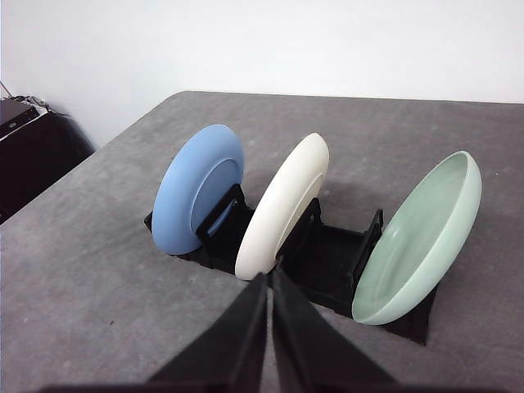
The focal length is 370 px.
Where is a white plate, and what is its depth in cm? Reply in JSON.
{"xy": [297, 182], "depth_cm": 33.6}
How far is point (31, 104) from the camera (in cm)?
166.2
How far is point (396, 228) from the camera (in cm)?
46.1
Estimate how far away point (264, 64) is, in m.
0.880
